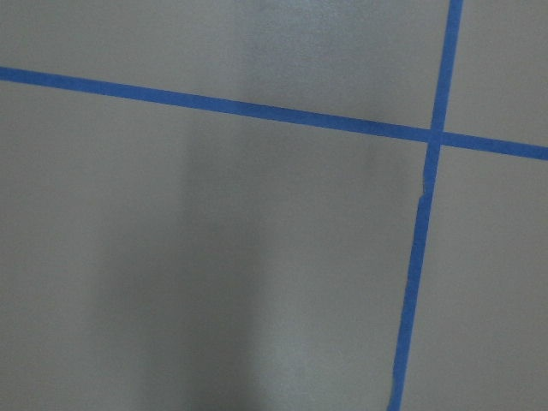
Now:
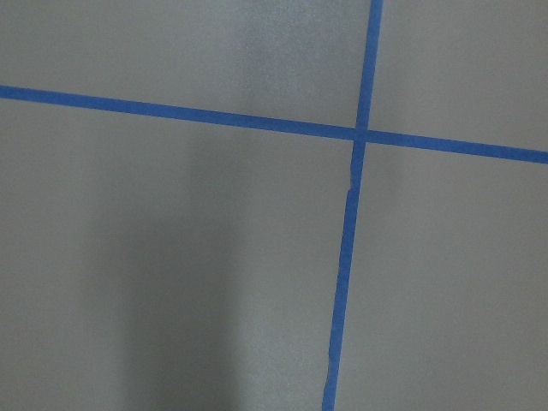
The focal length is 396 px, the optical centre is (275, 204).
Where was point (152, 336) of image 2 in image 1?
[205, 346]
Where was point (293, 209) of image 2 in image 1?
[359, 215]
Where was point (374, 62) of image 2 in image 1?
[453, 58]
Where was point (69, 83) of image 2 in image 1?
[125, 73]
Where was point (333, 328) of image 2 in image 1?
[399, 345]
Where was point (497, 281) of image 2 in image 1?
out of view
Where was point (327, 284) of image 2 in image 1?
[394, 298]
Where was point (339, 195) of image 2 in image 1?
[410, 202]
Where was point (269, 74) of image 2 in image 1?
[338, 69]
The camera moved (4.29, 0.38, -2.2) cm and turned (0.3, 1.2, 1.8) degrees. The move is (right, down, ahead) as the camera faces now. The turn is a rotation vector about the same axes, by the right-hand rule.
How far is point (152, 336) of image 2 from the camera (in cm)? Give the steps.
In image 1: (205, 346)
Lens distortion: small
Without the rotation = (205, 346) rotated by (-0.3, -1.2, -1.8) degrees = (201, 351)
Shift in x = 201 - 152 = 49 px
Pixels from centre = 201 - 275 = -74 px
Depth = (focal length * move right - pixels from centre * move ahead) / shift = (396 * 4.29 - (-74) * (-2.2)) / 49 = (1698.84 - 162.8) / 49 = 1536.04 / 49 = 31.3 cm
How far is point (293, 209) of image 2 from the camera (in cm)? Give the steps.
In image 1: (359, 215)
Lens distortion: small
Without the rotation = (359, 215) rotated by (-0.3, -1.2, -1.8) degrees = (351, 215)
Shift in x = 351 - 293 = 58 px
Pixels from centre = 351 - 275 = 76 px
Depth = (focal length * move right - pixels from centre * move ahead) / shift = (396 * 4.29 - 76 * (-2.2)) / 58 = (1698.84 - (-167.2)) / 58 = 1866.04 / 58 = 32.2 cm
